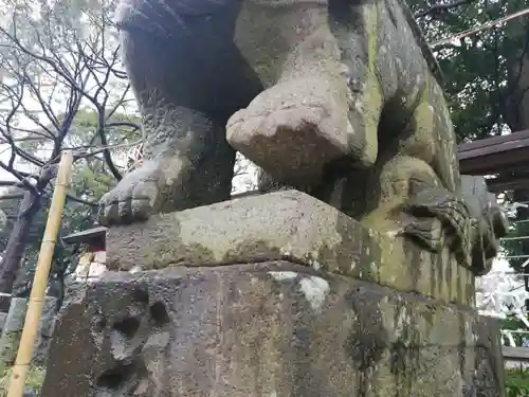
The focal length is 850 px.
The stone base block at (287, 241) is at a depth of 5.8 feet.
